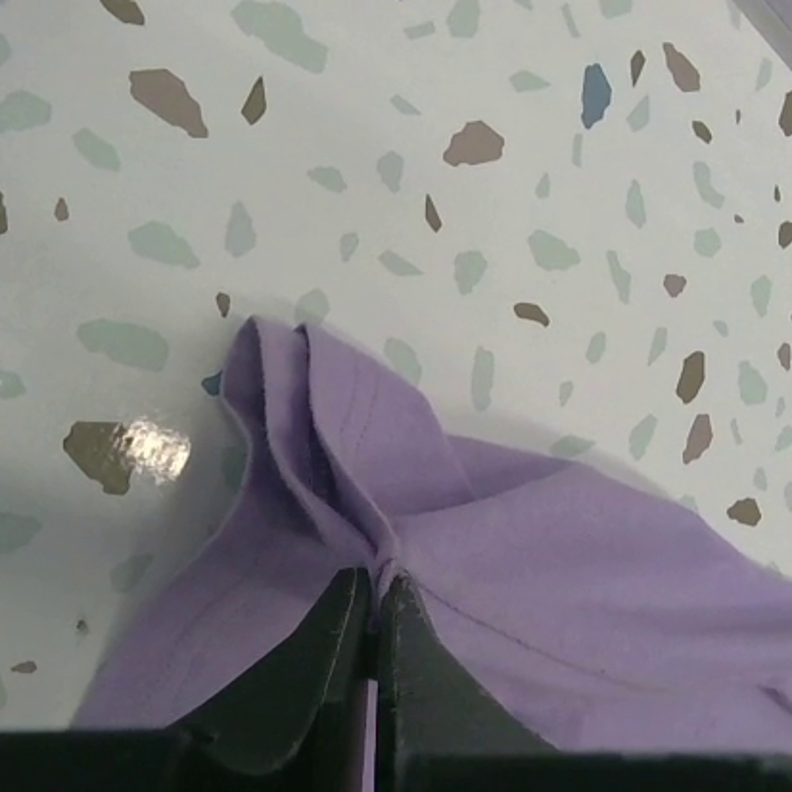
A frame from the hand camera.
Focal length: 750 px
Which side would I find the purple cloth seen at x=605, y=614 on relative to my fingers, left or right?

Right

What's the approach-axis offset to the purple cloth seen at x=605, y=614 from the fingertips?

~1.9 in

